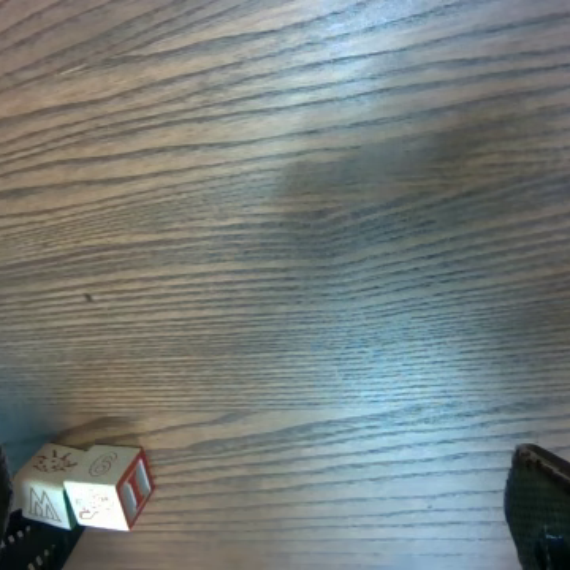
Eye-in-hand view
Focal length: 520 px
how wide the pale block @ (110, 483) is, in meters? Just about 0.046 m.
